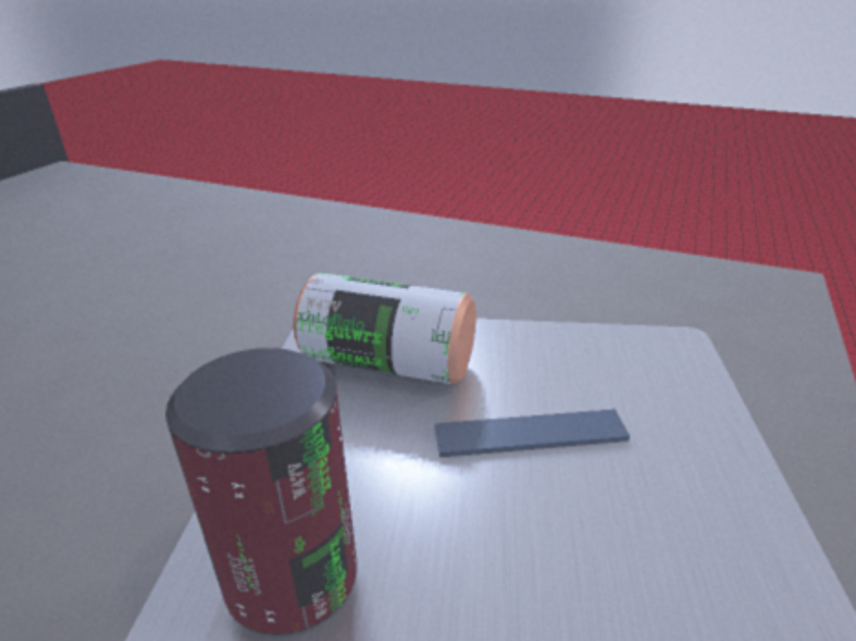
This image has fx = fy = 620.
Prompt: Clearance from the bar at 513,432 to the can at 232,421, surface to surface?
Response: ~8.3 centimeters

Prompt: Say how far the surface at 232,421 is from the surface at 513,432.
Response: ~21.4 centimeters

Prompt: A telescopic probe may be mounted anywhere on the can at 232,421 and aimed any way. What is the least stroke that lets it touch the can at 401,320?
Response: ~12.9 centimeters

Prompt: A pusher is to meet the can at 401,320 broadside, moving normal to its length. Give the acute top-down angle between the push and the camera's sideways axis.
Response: ~72°

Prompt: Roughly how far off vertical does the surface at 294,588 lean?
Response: ~0°

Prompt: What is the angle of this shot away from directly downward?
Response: ~59°

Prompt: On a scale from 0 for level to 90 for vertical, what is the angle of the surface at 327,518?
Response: ~90°

